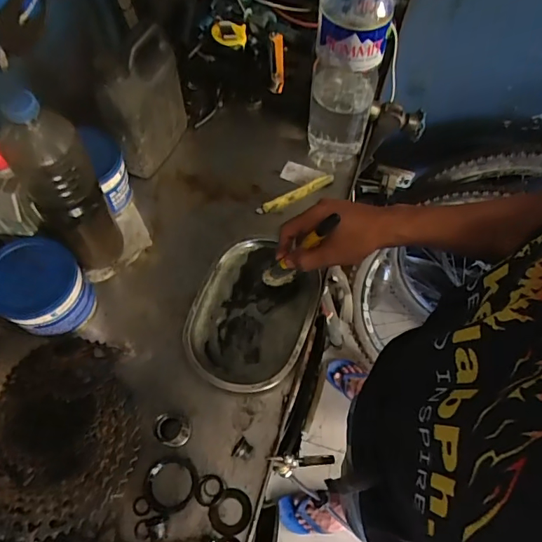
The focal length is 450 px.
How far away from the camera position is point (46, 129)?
0.47 m

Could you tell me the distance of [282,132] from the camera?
0.76 meters

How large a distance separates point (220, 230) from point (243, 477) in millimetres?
347

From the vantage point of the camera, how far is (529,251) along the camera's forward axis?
30.6cm

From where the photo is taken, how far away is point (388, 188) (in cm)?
138.3

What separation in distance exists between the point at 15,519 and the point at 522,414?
0.52 meters

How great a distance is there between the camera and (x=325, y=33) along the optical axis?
0.55 m

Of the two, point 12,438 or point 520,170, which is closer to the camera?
point 12,438

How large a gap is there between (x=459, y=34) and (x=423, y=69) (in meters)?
0.10

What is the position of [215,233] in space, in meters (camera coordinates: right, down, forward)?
(-0.082, -0.056, 0.695)

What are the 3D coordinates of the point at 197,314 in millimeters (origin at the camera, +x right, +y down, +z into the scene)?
(-97, 59, 612)

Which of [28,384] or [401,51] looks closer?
[28,384]

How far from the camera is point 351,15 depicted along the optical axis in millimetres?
575

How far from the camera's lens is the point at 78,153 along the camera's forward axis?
1.675ft

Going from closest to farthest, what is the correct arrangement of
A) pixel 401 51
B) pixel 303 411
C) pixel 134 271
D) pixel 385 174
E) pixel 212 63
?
pixel 134 271, pixel 212 63, pixel 303 411, pixel 401 51, pixel 385 174

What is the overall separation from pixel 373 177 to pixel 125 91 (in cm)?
91.3

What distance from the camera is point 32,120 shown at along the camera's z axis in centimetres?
44.8

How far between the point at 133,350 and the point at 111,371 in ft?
0.14

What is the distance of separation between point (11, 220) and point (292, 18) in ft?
1.82

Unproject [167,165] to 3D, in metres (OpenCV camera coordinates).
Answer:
(-0.161, -0.165, 0.734)

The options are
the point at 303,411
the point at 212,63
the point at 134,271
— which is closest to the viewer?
the point at 134,271

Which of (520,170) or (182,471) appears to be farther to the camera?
(520,170)

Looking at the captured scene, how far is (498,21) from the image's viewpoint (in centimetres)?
94.6
